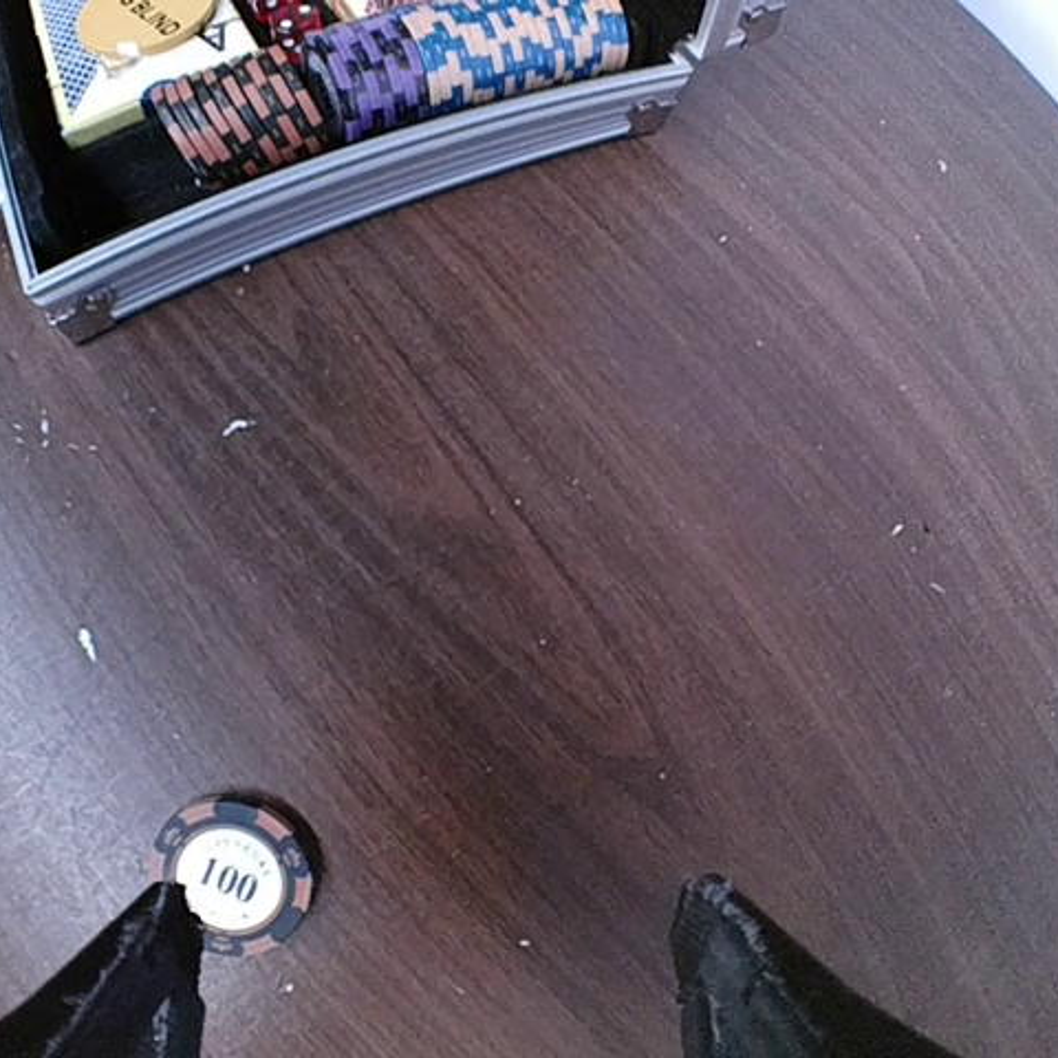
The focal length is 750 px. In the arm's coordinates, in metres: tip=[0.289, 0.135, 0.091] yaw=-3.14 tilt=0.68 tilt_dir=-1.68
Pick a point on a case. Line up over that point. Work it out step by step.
Case: pixel (87, 265)
Going straight down, the gripper lands at: (409, 837)
Offset right in the picture ≈ -0.081 m
Offset up in the picture ≈ 0.134 m
Picture right, in the arm's axes = (cos(yaw), sin(yaw)) = (cos(-3.14), sin(-3.14)) = (-1.000, -0.002)
Picture up, in the arm's axes = (-sin(yaw), cos(yaw)) = (0.002, -1.000)
Move = offset right × picture right + offset up × picture up = -0.081 × (-1.000, -0.002) + 0.134 × (0.002, -1.000) = (0.081, -0.134) m
Target = tip + move = (0.289, 0.135) + (0.081, -0.134) = (0.370, 0.001) m
Distance to move = √(0.081² + (-0.134)²) = 0.157 m
Lined up already (within 0.02 m)? 0.157 ≥ 0.02, so no
